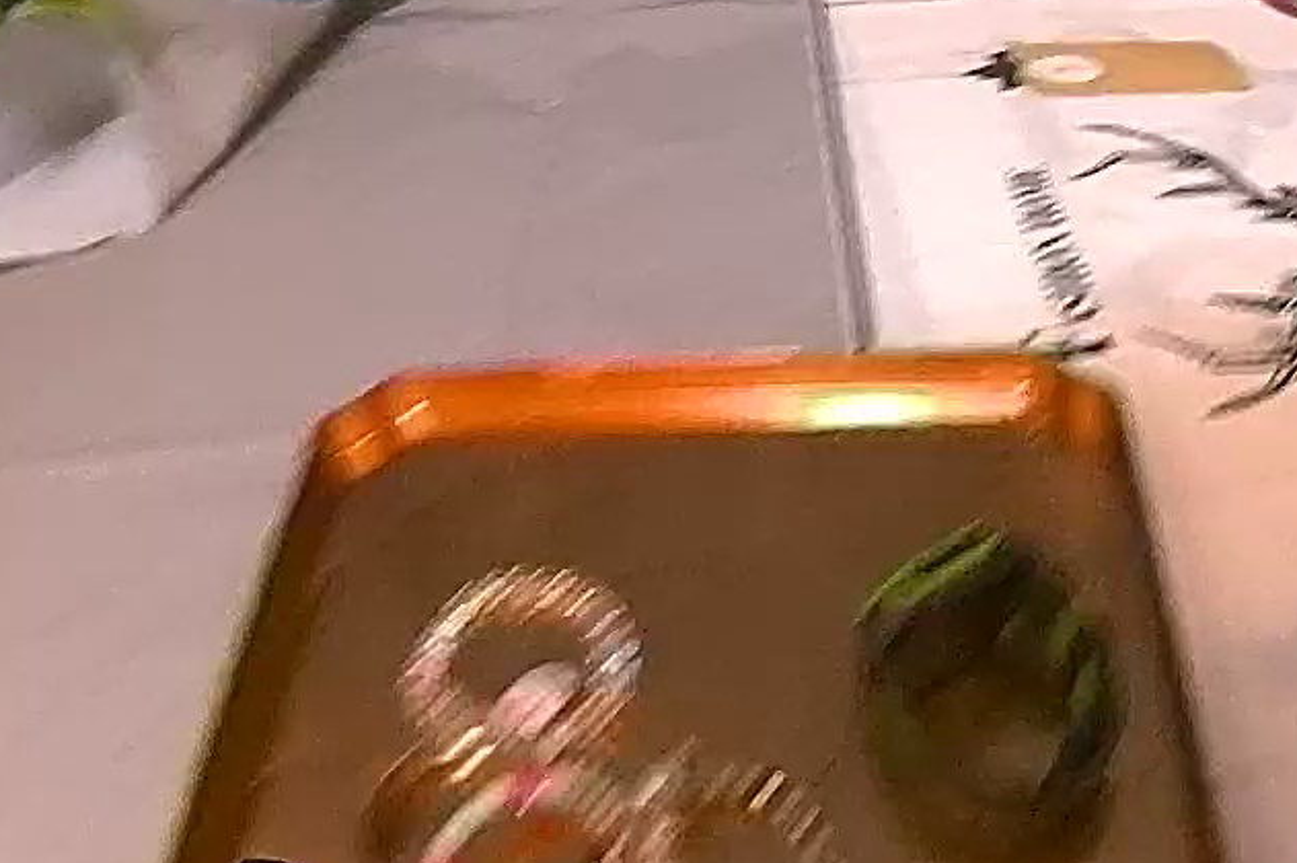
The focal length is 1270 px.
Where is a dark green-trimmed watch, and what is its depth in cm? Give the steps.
Location: (987, 707)
Endpoints: (864, 749), (1122, 674)
Size in pixels = √((1122 - 864)² + (749 - 674)²) = 269 px
True size ≈ 6.6 cm
Depth = focal length × true size / size in pixels = 1270 × 6.6 / 269 = 31.2 cm
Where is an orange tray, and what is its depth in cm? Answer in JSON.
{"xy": [710, 397], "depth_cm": 40.0}
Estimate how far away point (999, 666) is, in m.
0.31
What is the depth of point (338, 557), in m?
0.37
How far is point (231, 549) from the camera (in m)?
0.38
